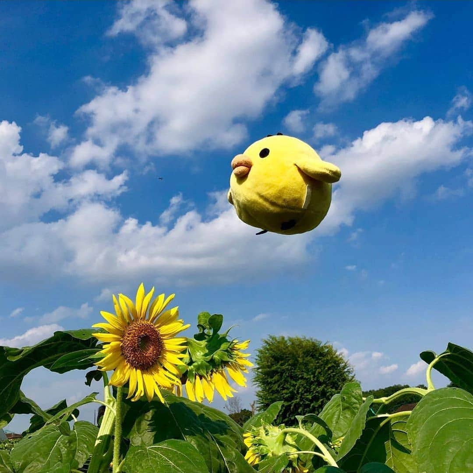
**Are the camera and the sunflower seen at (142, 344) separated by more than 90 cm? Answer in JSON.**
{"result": true}

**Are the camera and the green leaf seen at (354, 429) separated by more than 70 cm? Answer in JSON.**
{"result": true}

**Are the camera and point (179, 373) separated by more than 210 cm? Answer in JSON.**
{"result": false}

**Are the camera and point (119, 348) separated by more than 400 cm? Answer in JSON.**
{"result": false}

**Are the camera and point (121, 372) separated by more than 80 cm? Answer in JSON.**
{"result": true}

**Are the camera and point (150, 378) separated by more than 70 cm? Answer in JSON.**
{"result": true}

